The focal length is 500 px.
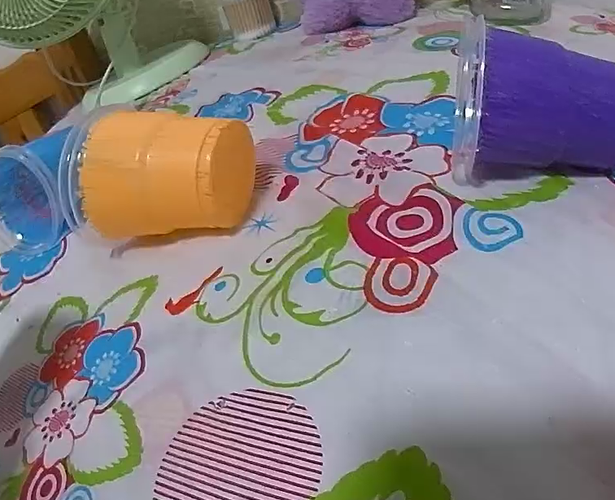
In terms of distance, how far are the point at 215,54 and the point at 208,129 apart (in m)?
0.41

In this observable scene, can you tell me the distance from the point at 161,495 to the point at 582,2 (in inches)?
24.22

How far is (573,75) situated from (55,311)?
0.896ft

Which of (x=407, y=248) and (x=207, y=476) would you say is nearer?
(x=207, y=476)

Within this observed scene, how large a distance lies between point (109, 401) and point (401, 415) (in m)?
0.12

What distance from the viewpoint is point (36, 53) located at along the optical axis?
64.3cm

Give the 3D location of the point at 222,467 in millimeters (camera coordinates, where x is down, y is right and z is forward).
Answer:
(66, -28, 145)

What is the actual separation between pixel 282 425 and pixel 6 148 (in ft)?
0.87

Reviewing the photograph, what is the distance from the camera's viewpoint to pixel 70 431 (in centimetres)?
17.8

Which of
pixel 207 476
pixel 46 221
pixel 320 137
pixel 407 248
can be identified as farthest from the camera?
pixel 46 221

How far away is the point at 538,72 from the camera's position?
7.06 inches

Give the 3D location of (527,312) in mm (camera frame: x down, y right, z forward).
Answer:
(19, 74, 156)

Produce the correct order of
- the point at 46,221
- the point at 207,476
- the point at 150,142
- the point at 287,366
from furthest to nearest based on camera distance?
1. the point at 46,221
2. the point at 150,142
3. the point at 287,366
4. the point at 207,476

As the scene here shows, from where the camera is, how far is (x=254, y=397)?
163 millimetres

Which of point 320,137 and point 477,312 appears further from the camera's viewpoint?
point 320,137

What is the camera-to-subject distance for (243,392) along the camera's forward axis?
0.543ft

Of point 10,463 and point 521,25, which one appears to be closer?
point 10,463

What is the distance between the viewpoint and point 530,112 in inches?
7.18

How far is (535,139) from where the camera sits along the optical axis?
189 millimetres

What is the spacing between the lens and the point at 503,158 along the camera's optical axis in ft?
0.66

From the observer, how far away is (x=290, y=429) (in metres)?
0.15

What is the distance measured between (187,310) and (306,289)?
54 millimetres

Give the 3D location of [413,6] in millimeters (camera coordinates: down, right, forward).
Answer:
(-267, 99, 488)
